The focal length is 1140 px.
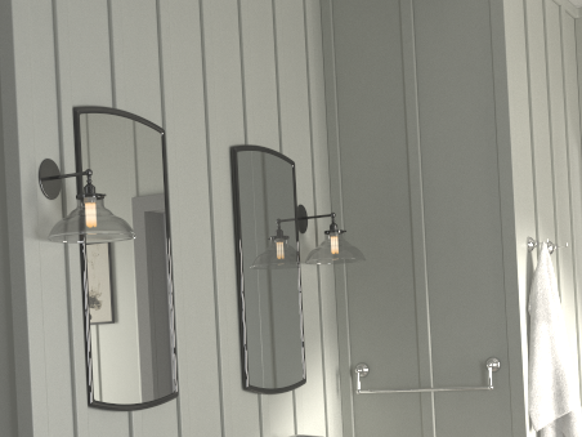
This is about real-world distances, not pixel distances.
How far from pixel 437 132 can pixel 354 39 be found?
52 cm

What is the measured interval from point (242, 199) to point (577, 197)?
5.80ft

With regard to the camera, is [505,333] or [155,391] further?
[505,333]

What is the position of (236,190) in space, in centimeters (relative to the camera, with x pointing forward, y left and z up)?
(393, 18, 9)

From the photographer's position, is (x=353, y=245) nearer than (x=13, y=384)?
No

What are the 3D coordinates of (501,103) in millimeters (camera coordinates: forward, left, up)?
(4252, -782, 421)

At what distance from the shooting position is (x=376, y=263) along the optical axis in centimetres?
446

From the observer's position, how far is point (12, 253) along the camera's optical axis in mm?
3025

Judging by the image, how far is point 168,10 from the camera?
370cm

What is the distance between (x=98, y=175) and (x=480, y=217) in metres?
1.59

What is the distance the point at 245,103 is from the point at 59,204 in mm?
1073

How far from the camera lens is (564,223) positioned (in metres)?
4.79

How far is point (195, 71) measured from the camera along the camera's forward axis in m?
3.82

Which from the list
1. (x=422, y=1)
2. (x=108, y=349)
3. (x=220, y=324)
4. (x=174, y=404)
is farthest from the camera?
(x=422, y=1)

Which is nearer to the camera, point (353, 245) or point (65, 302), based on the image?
point (65, 302)

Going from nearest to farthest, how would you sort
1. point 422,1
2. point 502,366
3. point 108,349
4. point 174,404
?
point 108,349 → point 174,404 → point 502,366 → point 422,1

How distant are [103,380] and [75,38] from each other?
967 mm

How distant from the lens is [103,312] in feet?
10.6

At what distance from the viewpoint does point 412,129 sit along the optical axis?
174 inches

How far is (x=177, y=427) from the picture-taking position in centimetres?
351

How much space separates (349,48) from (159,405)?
182 centimetres

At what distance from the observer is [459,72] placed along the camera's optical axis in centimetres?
435

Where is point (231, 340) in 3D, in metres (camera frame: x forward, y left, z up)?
(3.83, 0.20, -0.41)
